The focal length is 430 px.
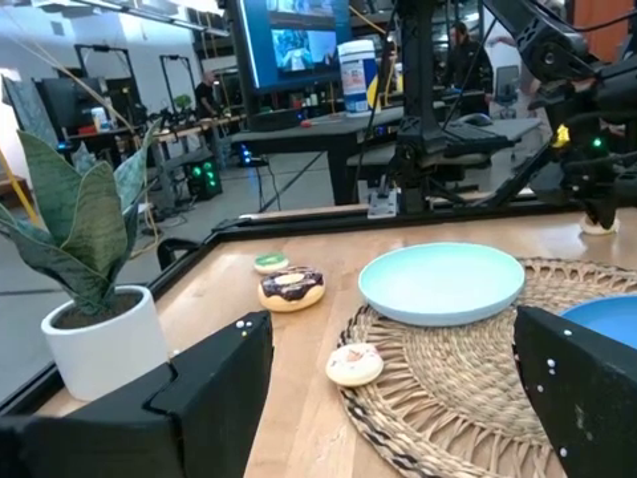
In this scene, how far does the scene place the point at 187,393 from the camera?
6.5cm

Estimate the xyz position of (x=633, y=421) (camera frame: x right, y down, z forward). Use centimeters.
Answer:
(4.9, 2.8, 6.2)

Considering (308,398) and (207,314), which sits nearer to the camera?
(308,398)

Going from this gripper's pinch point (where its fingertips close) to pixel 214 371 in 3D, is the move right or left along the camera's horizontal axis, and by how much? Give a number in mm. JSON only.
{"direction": "left", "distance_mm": 35}

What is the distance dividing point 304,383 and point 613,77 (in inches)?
19.22

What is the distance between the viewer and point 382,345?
0.408m

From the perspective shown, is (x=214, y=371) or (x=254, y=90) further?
(x=254, y=90)

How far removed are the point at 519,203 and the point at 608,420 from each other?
69.3cm

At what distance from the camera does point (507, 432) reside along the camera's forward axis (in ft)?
0.933

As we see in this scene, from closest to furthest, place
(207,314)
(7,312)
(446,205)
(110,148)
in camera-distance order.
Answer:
(207,314), (446,205), (7,312), (110,148)

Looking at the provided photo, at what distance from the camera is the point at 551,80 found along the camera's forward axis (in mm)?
513

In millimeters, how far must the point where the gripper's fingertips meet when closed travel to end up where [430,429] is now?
232

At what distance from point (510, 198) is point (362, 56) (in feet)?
2.464

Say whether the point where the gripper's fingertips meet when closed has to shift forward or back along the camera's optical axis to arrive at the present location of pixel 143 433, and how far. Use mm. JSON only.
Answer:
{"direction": "back", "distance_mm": 54}

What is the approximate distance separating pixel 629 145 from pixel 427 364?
493 millimetres

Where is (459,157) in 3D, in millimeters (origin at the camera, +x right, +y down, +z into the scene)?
(303, -175, 902)

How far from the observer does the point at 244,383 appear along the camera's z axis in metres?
0.085

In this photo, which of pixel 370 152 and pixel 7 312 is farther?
pixel 7 312

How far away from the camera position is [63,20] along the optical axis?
14.226ft

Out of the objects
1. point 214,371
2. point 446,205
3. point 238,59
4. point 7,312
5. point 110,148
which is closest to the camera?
point 214,371

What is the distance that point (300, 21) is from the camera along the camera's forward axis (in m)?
1.305

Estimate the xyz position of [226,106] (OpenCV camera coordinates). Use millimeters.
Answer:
(-1007, -1452, 4818)

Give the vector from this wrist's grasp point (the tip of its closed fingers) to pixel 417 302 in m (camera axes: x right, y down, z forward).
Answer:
(0.090, 0.049, 0.356)

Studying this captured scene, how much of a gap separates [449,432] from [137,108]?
14.334 feet

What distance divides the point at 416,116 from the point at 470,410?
0.506 m

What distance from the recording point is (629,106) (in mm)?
469

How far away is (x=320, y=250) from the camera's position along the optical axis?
690 mm
